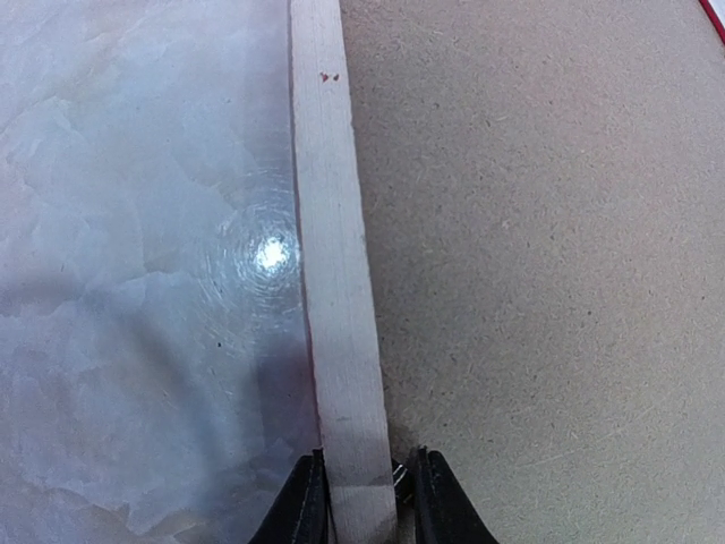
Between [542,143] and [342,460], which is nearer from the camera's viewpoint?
[342,460]

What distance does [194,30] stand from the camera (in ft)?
0.377

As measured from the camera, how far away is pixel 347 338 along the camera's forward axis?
3.61 inches

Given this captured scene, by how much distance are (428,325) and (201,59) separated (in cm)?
11.2

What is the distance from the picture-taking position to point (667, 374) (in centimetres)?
12.0

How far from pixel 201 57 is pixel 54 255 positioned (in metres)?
0.080

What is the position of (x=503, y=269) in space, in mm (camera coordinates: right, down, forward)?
(41, -1, 112)

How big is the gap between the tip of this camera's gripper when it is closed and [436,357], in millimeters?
35

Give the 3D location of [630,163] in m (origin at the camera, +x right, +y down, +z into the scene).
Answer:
(0.106, -0.043, 0.130)

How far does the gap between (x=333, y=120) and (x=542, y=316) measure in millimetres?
82

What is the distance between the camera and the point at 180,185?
10.6 cm

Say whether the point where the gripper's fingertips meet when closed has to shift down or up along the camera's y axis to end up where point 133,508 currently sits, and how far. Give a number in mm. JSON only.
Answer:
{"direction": "down", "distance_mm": 18}

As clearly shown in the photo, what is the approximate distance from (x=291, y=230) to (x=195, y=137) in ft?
0.139

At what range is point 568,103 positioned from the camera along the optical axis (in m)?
0.129

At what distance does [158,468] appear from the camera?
9.3cm

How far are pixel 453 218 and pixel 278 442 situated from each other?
0.080 m

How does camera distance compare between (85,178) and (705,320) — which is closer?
(85,178)

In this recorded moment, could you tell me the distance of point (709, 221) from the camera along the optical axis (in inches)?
5.30

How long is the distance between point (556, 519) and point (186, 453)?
0.118 meters

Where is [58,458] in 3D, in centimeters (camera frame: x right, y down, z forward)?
(-9.2, 5.6, 8.6)

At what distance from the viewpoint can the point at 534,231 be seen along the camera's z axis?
0.116 metres

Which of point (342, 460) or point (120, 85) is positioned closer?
point (342, 460)

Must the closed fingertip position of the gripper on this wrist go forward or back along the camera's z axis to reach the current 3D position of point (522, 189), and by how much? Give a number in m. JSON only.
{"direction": "forward", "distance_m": 0.024}

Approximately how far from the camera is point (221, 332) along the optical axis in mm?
103

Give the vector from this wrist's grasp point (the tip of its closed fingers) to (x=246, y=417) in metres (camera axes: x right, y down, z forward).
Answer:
(-0.033, -0.012, 0.006)
